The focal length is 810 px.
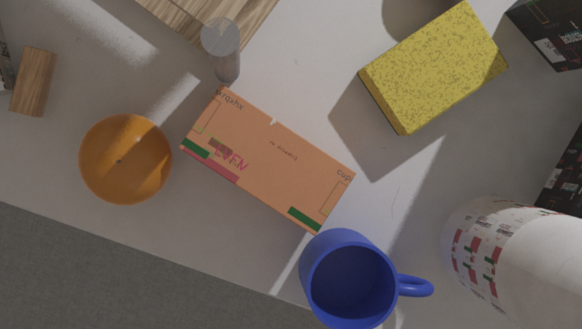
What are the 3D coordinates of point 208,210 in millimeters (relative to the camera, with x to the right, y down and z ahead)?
(-71, 40, 699)

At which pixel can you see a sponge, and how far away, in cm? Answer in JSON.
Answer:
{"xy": [433, 69], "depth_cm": 66.6}

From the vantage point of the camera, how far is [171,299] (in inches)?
60.40

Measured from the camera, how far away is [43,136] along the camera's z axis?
688mm

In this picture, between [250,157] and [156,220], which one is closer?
[250,157]

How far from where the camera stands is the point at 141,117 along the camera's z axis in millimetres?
650

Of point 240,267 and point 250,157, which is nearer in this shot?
point 250,157

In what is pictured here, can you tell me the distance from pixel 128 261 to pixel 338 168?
0.973m

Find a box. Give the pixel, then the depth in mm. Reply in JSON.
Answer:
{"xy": [267, 160], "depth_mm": 629}

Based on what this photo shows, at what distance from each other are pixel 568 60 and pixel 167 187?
1.167 feet

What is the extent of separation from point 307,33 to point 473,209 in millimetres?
206

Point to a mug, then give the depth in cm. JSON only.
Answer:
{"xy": [352, 281], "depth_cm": 70.6}

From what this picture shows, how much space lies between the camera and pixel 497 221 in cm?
60.3

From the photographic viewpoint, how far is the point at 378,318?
63.2cm

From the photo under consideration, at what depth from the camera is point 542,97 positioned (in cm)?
71.4

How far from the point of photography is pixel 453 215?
27.82 inches

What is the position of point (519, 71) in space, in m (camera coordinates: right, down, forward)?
(0.202, -0.082, 0.712)

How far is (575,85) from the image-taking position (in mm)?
715

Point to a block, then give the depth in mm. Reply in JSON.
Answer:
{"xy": [33, 81], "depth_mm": 654}

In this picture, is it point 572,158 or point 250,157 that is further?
point 572,158
